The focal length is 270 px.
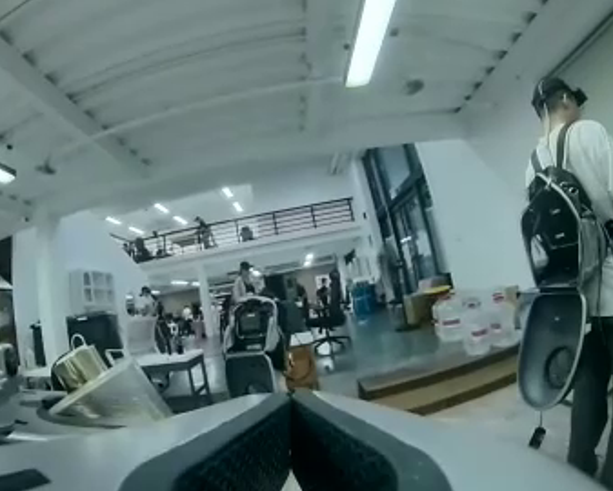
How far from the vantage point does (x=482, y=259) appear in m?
3.161

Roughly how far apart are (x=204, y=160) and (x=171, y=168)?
0.376m

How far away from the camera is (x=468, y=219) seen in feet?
10.908

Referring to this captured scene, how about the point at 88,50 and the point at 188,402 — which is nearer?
the point at 88,50

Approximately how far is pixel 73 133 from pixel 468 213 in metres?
4.281

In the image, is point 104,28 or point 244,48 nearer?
point 104,28

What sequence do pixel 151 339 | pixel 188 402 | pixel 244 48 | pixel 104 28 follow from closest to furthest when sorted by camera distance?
pixel 104 28 < pixel 244 48 < pixel 188 402 < pixel 151 339

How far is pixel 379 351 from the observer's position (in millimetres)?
3061

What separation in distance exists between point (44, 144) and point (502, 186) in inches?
178.64

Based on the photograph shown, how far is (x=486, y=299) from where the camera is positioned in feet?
8.259

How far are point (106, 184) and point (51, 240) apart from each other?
103.7 cm

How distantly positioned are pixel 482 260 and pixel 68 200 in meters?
5.088

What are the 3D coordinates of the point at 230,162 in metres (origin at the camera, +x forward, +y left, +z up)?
(2.740, 0.793, 0.873)

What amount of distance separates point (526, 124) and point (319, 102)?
1.960 metres

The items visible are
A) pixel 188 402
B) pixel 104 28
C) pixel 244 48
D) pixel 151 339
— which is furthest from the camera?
pixel 151 339

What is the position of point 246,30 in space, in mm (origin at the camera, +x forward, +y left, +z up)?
(1486, 368, 1396)

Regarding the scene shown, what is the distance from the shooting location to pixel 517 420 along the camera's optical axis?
1394 millimetres

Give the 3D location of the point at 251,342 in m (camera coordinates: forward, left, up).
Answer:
(1.569, 0.326, -0.588)

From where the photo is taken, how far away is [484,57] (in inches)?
79.05

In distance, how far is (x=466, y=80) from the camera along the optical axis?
234.5 cm

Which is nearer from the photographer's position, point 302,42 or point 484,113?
point 302,42

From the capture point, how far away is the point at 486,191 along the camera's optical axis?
114.08 inches

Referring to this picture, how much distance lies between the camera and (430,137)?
294.0 cm
